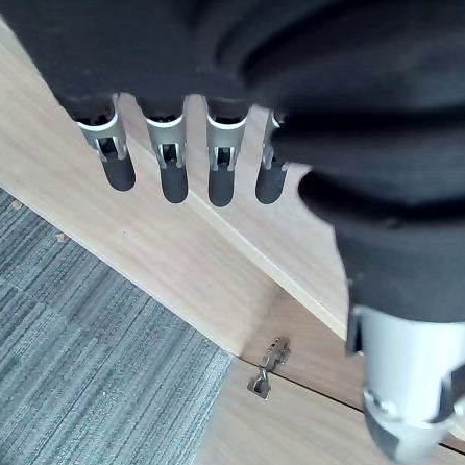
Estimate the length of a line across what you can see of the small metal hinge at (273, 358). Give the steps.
Real size ≈ 10.8 cm
Edges: (255, 394), (285, 337)
Size in pixels = √((285 - 255)² + (394 - 337)²) = 64 px
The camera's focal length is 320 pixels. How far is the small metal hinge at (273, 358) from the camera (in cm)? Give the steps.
Distance = focal length × real size / size in pixels = 320 × 10.8 / 64 = 54.0 cm
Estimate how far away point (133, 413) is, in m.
0.598
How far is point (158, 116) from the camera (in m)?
0.130
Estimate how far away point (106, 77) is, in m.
0.072
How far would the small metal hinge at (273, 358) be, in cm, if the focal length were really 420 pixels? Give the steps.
Distance = focal length × real size / size in pixels = 420 × 10.8 / 64 = 70.9 cm
